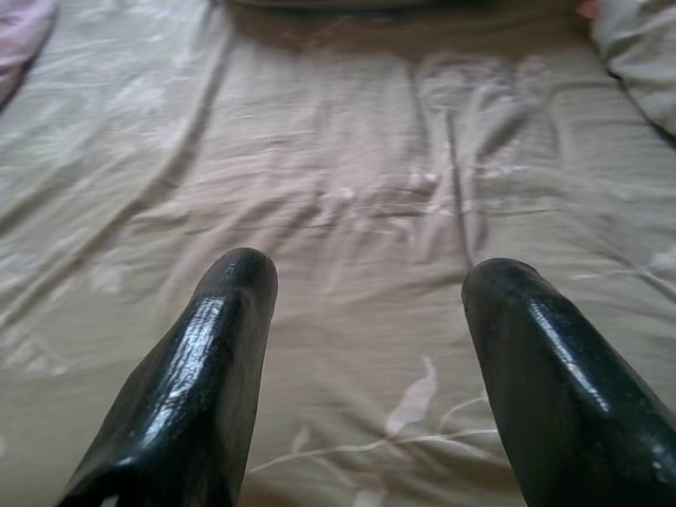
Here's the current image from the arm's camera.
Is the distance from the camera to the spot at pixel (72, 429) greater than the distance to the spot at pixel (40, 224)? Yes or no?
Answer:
No.
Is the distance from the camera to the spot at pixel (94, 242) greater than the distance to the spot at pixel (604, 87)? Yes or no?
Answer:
No.
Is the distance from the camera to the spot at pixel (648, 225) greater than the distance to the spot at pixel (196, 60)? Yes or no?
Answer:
No.
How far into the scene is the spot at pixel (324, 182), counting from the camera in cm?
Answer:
44.6
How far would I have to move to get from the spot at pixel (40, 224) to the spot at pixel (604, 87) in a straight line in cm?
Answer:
67.0
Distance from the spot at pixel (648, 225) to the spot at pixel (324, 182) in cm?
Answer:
31.3
